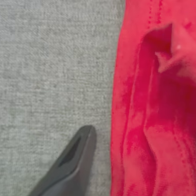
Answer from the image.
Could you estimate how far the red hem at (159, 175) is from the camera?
7.7 cm
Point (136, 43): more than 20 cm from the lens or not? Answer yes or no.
no
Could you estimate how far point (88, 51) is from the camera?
10.8 cm
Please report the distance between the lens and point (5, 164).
9.1 cm
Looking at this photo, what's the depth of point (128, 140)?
8.7 cm
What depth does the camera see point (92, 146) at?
8.9 cm
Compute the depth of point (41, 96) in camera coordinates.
10.1 cm
